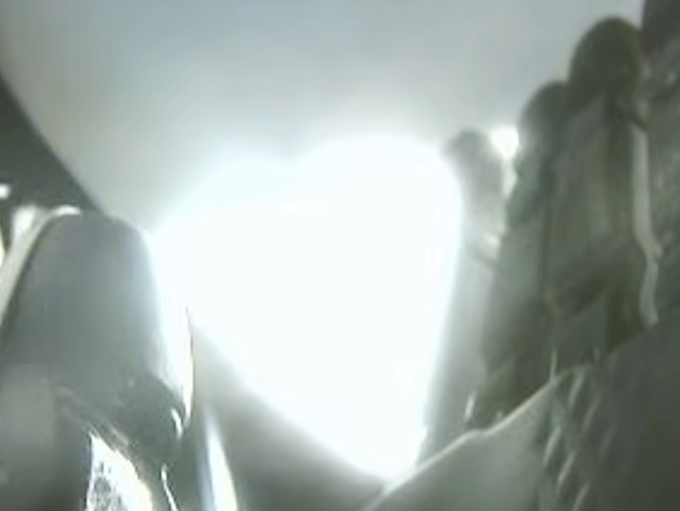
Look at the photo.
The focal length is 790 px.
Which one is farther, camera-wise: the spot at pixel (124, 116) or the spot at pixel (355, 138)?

The spot at pixel (124, 116).

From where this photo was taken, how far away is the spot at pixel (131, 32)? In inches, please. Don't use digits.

Seventeen inches.

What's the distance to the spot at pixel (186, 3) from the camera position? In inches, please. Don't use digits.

Sixteen inches.

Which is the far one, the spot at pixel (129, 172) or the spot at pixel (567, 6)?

The spot at pixel (129, 172).

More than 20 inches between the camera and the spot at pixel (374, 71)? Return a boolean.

False

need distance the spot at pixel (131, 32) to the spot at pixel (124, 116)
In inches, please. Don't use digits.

Two inches.

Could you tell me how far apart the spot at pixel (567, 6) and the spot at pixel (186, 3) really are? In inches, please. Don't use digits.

Seven inches.

